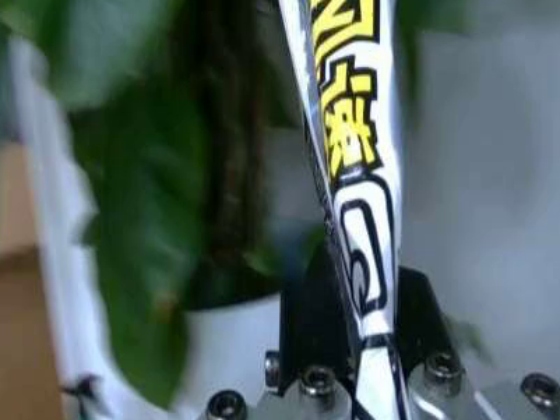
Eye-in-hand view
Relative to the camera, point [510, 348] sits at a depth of 81.1 centimeters.
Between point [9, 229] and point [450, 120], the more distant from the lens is point [9, 229].
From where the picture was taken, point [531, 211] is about 75.0 centimeters away.
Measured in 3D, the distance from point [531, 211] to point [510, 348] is 20.1 centimeters.
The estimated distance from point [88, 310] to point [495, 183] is 81.2 centimeters.
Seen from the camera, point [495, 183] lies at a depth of 79.4 centimeters.
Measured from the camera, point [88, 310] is 93.0 centimeters away.
